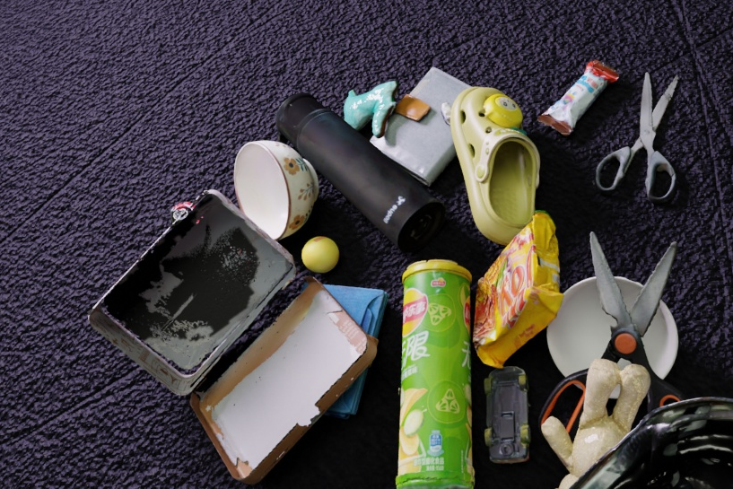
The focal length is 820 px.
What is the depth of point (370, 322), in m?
0.83
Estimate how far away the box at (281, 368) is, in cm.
83.1
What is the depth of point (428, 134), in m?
0.95
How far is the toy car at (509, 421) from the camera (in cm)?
77.6
